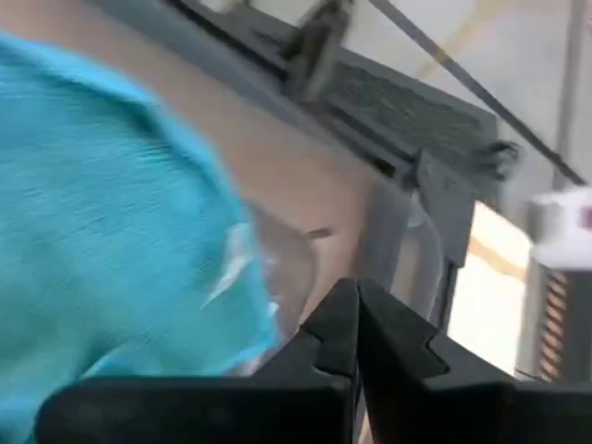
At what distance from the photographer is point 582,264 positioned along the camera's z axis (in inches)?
66.60

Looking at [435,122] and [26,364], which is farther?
[435,122]

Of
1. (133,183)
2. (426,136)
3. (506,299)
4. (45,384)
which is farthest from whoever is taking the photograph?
(426,136)

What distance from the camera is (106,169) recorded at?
150 millimetres

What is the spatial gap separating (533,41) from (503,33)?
0.955ft

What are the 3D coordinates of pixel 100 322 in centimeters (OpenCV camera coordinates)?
(-7.0, 3.6, 14.7)

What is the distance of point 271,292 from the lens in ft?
0.71

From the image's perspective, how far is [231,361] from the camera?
176mm

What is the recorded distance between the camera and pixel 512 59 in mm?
1998

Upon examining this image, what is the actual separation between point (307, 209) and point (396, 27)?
5.261 ft

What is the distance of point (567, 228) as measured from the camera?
170.7 centimetres

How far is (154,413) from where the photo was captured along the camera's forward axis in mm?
36

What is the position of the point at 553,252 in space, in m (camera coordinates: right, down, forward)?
(1.192, 0.140, 1.775)

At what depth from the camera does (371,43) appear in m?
1.50

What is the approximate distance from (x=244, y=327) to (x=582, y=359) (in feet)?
8.17

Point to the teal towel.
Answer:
(61, 210)

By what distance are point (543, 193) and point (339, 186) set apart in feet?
7.12

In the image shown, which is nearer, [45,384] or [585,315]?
[45,384]
